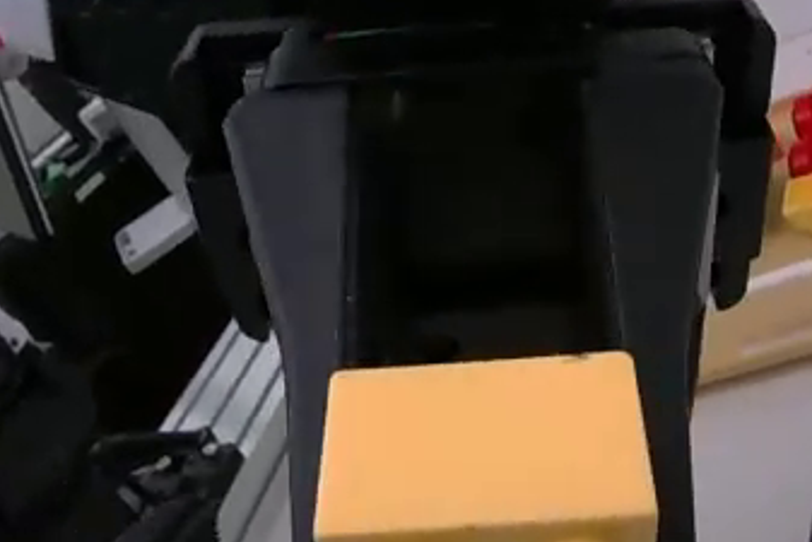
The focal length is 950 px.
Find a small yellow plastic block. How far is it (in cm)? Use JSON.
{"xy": [487, 492], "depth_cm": 8.5}
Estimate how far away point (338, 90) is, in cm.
14.1
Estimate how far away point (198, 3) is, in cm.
22.5
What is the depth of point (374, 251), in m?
0.14
